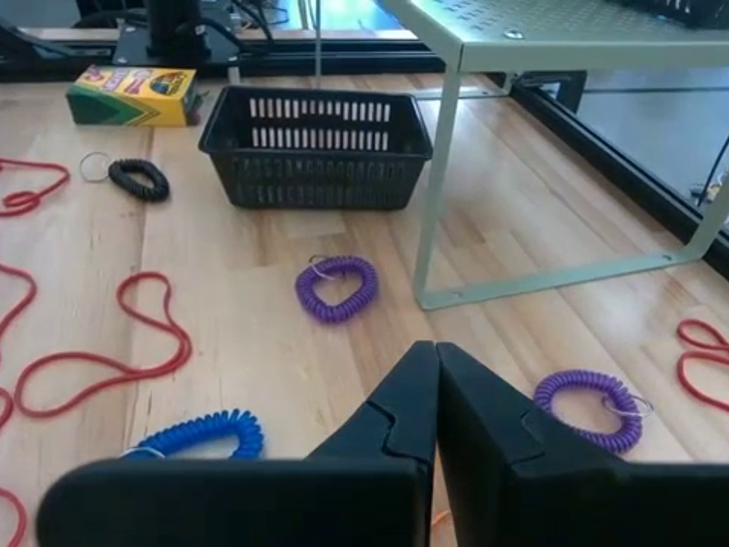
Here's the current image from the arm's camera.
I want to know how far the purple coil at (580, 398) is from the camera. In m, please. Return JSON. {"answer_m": 0.25}
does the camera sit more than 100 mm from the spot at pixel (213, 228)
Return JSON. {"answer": true}
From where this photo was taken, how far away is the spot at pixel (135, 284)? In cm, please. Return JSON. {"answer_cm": 30}
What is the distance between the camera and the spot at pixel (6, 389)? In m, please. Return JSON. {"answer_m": 0.24}
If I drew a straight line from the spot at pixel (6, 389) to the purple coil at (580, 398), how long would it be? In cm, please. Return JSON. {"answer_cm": 28}
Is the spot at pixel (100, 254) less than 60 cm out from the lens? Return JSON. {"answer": true}
